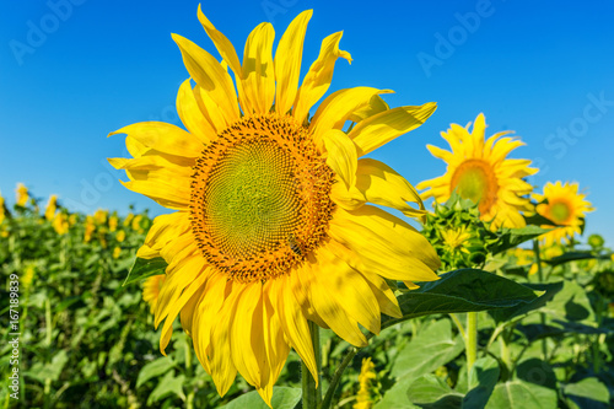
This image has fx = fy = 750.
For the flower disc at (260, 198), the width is 0.093 metres.
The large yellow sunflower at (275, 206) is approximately 0.189 metres in width.
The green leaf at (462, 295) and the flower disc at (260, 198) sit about 0.141 metres from each other.
